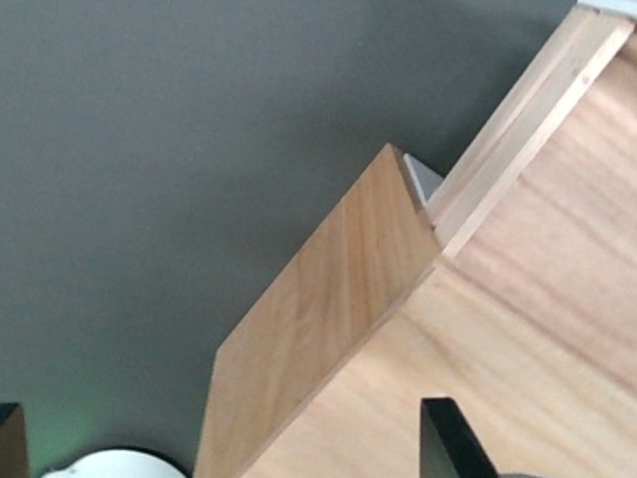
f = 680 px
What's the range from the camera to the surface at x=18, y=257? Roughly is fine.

I'd estimate 60 centimeters.

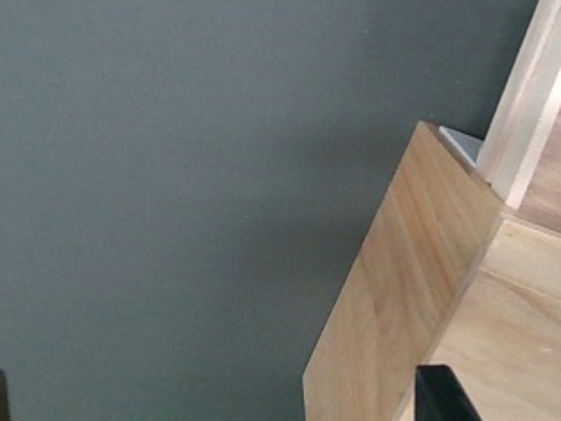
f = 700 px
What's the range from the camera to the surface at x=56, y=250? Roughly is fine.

I'd estimate 60 centimeters.

